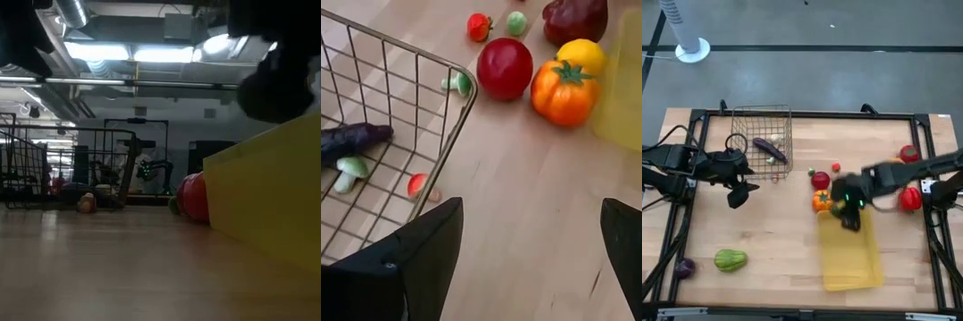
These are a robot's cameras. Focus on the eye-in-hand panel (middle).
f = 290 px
If the end effector should aim straight at the yellow lemon @ 582,55, what in-plane move is needed in meters?
To point right at the yellow lemon @ 582,55, I need to shift 0.09m to the right and 0.06m up.

Where's the dark red pepper @ 575,18 relative to you, gripper frame, all three ways in meters?
The hand-frame displacement from the fingertips to the dark red pepper @ 575,18 is 0.08m to the right, 0.11m up and 0.33m forward.

Is the small mushroom @ 351,169 located at the right of the gripper, in this picture? Return a boolean.
False

From the tips of the fingers, how far forward along the approach axis is the small mushroom @ 351,169 in meters?
Moving straight along its axis, the tool tip reaches the level of the small mushroom @ 351,169 after 0.16m.

